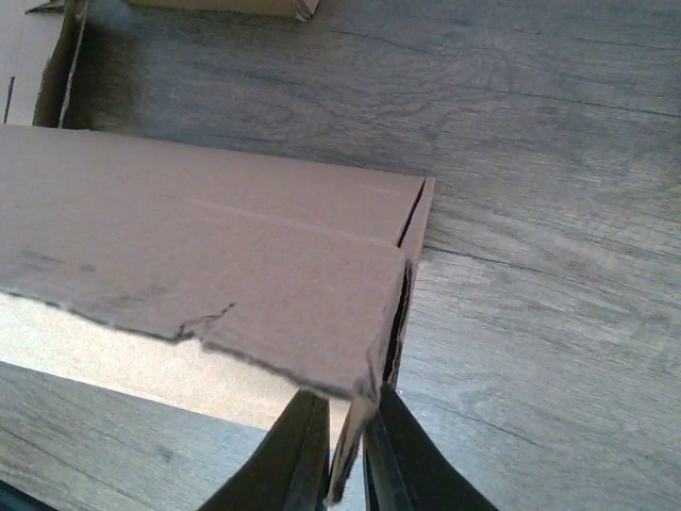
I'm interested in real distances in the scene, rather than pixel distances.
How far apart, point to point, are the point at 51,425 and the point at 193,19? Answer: 378 millimetres
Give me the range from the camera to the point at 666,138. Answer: 248 millimetres
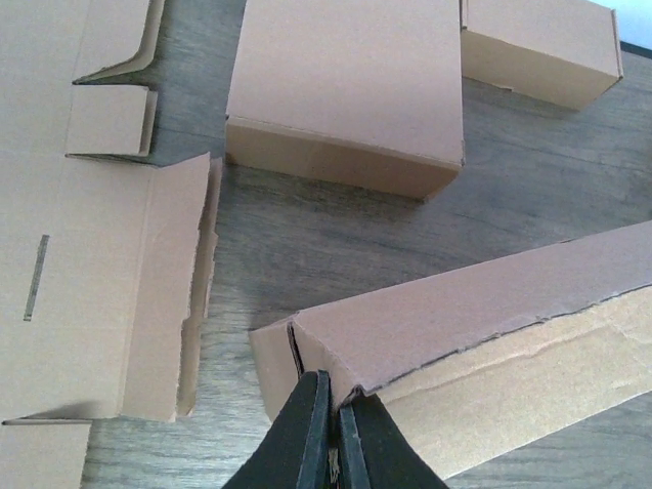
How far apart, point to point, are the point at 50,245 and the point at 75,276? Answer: 28 millimetres
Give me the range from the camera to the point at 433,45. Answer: 337 millimetres
